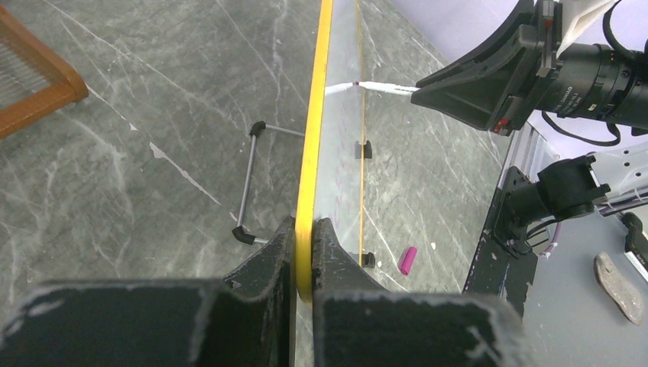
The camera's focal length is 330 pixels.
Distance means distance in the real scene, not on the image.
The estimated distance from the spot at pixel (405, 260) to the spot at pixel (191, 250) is two hundred seventy-three millimetres.
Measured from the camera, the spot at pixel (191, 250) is three hundred twenty-eight millimetres away.
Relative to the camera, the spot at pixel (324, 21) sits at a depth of one hundred sixty-eight millimetres.
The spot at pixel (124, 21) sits three hundred ninety-two millimetres from the camera.
